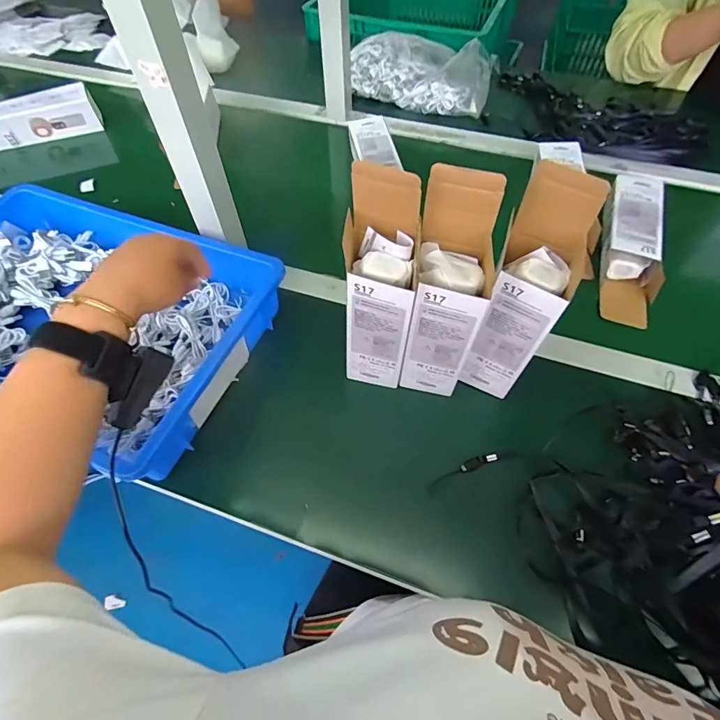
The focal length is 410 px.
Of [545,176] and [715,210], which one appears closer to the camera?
[545,176]

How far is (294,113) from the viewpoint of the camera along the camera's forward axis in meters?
0.85

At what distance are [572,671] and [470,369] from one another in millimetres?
295

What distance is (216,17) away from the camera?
3.300 feet

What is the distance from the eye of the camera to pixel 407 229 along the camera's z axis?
364 millimetres

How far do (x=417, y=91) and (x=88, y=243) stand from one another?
66.9 centimetres

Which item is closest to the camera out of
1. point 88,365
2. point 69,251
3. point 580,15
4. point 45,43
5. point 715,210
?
point 88,365

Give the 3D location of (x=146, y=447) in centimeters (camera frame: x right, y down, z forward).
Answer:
(-19.2, 7.9, 37.2)

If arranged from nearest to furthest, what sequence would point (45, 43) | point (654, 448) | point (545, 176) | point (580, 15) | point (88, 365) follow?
point (88, 365) < point (545, 176) < point (654, 448) < point (45, 43) < point (580, 15)

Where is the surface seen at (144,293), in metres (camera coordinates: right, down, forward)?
(-0.166, -0.051, 0.318)

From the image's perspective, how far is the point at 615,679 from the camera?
0.758 feet

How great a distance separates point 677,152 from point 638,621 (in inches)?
30.50

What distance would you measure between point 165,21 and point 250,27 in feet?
3.52

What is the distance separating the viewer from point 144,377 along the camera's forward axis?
0.35 meters

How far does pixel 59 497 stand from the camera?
26.8 centimetres

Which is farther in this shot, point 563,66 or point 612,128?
point 563,66

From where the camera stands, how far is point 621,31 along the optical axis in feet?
2.89

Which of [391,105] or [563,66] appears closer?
[391,105]

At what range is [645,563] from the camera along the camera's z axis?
380mm

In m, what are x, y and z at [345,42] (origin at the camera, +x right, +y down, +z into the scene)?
(-0.026, -0.559, 0.726)

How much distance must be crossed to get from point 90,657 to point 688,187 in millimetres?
1018

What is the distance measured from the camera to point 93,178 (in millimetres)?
742

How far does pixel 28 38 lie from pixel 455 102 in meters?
1.12
